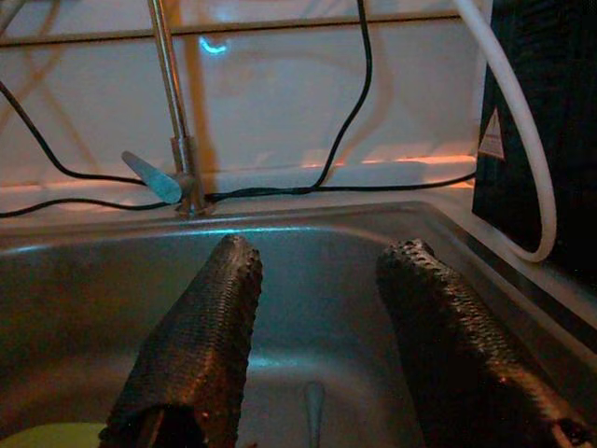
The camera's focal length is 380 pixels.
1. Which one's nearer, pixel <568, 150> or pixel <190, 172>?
pixel <568, 150>
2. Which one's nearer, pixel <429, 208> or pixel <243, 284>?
pixel <243, 284>
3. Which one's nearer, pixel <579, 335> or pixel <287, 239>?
pixel <579, 335>
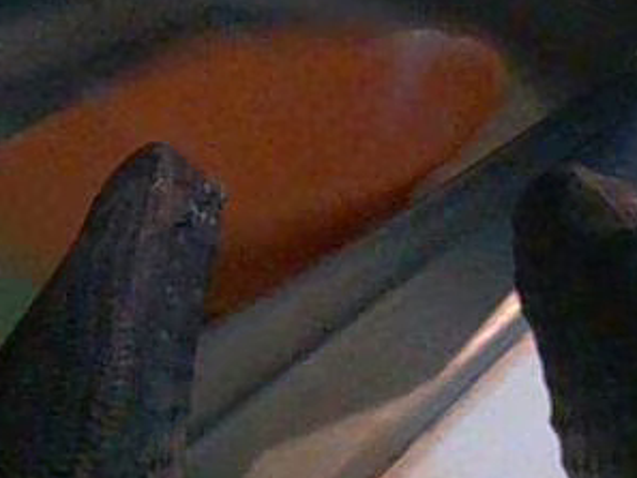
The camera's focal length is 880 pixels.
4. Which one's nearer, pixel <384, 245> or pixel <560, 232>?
pixel <560, 232>
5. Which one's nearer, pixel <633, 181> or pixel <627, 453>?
pixel <627, 453>
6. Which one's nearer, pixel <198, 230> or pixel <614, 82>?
pixel <198, 230>
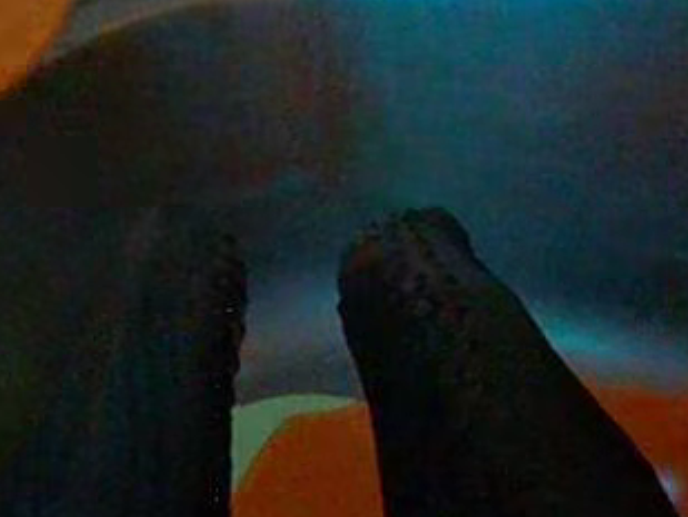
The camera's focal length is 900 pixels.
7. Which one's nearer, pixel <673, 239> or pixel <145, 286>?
pixel <145, 286>
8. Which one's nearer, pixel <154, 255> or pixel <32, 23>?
pixel <154, 255>
